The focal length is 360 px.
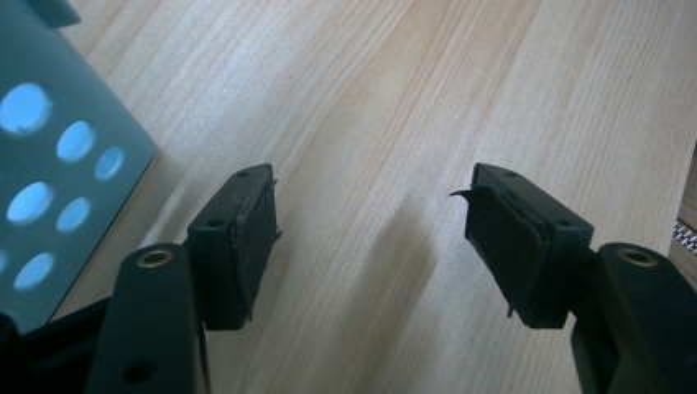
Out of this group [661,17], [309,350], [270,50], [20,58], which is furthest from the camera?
[661,17]

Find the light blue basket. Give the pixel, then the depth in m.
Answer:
(58, 164), 0.074 m

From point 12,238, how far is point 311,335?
0.077 metres

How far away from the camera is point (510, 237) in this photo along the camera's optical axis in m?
0.082

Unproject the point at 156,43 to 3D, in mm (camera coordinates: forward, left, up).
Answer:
(124, 67, 54)

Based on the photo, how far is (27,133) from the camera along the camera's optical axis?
0.064 metres

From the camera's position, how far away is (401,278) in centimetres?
11.8

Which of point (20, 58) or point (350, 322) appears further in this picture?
point (350, 322)

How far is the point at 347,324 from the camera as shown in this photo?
0.112m

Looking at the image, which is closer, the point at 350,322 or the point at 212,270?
the point at 212,270

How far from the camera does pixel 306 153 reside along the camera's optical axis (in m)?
0.123

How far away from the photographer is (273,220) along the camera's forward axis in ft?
0.346

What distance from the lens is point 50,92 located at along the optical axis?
64 mm

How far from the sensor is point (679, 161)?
0.470 feet

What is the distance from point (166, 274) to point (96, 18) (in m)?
0.111

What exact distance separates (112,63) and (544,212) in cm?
13.8

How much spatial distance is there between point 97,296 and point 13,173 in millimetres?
53

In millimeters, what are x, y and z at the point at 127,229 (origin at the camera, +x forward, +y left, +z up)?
(109, 68, -10)
